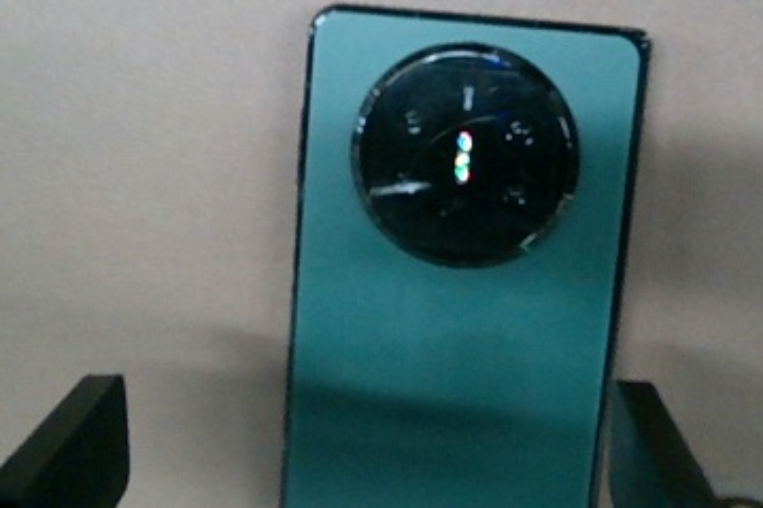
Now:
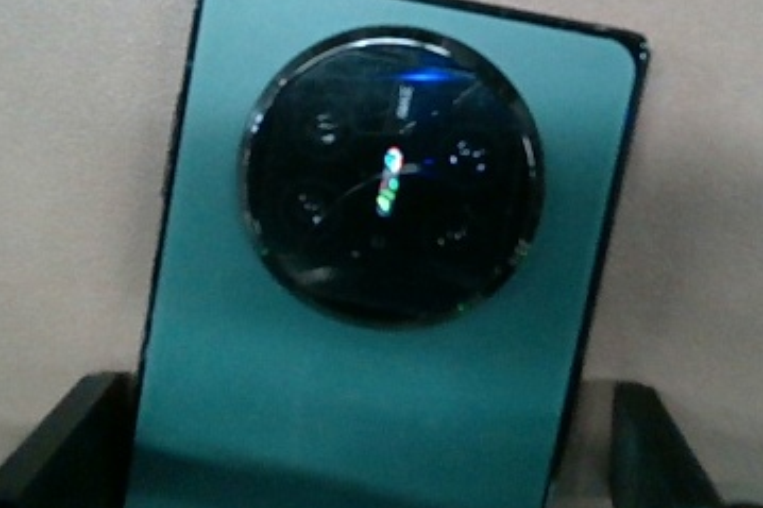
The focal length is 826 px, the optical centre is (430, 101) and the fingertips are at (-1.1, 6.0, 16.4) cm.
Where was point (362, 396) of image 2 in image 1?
[456, 319]
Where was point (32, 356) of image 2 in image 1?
[208, 314]
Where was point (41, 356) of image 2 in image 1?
[214, 313]
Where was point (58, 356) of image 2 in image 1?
[227, 312]
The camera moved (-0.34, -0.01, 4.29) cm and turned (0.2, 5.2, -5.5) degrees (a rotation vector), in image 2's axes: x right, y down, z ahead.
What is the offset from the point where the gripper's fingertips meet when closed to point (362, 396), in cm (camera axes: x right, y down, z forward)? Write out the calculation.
Match in image 1: (456, 319)
Lens distortion: small
Without the rotation = (456, 319) rotated by (-0.2, -5.2, 5.5) degrees = (360, 321)
Disparity in y = 321 − 396 = -75 px
Pixels from centre = 321 − 101 = 220 px
Depth = (focal length × move down − pixels from centre × move ahead) / disparity = (826 × (-0.01) − 220 × 4.29) / (-75) = (-8.26 − 943.8) / (-75) = -952.06 / (-75) = 12.7 cm
Right of the camera = (x − centre x) × depth / focal length = (362 − 430) × 12.7 / 826 = -1.0 cm
Down from the camera = (y − centre y) × depth / focal length = (396 − 101) × 12.7 / 826 = 4.5 cm
Offset = (right, down, depth) − fingertips = (-1.0, 4.5, 12.7) − (-1.1, 6.0, 16.4) = (0.1, -1.5, -3.7) cm
Between the fingers? no
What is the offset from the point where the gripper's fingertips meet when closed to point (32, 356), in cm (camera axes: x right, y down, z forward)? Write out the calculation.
Match in image 1: (208, 314)
Lens distortion: small
Without the rotation = (208, 314) rotated by (-0.2, -5.2, 5.5) degrees = (105, 297)
Disparity in x = 105 − 32 = 73 px
Pixels from centre = 105 − 430 = -325 px
Depth = (focal length × move right − pixels from centre × move ahead) / disparity = (826 × (-0.34) − (-325) × 4.29) / 73 = (-280.84 − (-1394.25)) / 73 = 1113.41 / 73 = 15.3 cm
Right of the camera = (x − centre x) × depth / focal length = (32 − 430) × 15.3 / 826 = -7.4 cm
Down from the camera = (y − centre y) × depth / focal length = (356 − 101) × 15.3 / 826 = 4.7 cm
Offset = (right, down, depth) − fingertips = (-7.4, 4.7, 15.3) − (-1.1, 6.0, 16.4) = (-6.3, -1.3, -1.1) cm
Between the fingers? no
